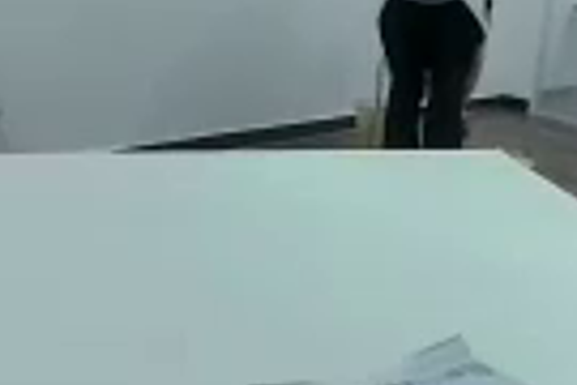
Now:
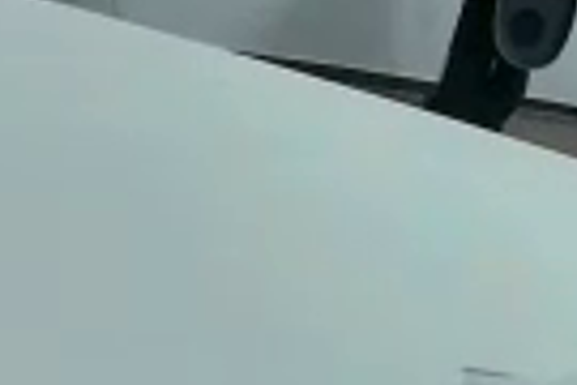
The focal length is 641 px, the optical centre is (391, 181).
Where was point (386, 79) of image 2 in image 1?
[273, 131]
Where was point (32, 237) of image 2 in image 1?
out of view
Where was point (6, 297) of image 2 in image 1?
out of view
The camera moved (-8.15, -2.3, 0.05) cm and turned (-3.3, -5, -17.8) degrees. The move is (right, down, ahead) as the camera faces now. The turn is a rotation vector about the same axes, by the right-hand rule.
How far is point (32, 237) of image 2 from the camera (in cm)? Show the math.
Match in image 1: out of view, so can't triangulate
Depth ≈ 25.6 cm
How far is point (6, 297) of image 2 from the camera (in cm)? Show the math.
Match in image 1: out of view, so can't triangulate
Depth ≈ 22.1 cm
